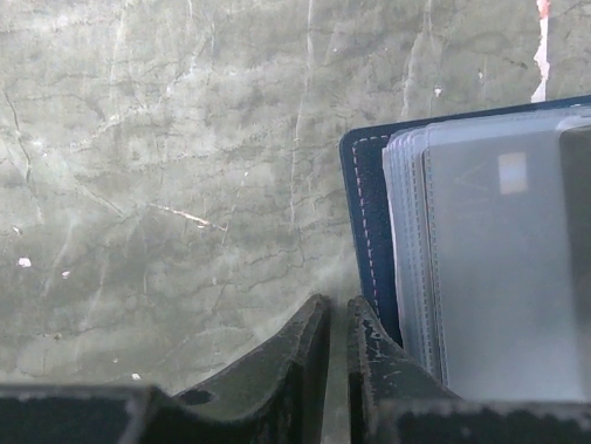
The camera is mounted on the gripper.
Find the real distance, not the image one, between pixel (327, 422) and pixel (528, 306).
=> 7.2 centimetres
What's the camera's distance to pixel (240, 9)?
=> 13.9 centimetres
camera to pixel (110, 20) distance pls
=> 14.0 centimetres
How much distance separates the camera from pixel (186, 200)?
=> 14.7 centimetres
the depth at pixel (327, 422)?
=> 15.8 centimetres
